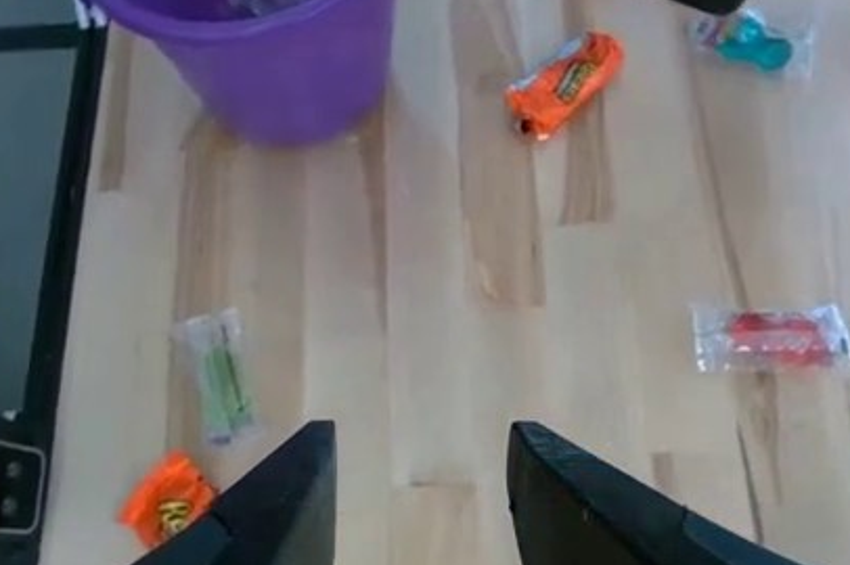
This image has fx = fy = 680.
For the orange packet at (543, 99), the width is 0.033m.
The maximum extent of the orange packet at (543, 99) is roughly 0.079m.
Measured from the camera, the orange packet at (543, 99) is 0.390m away.
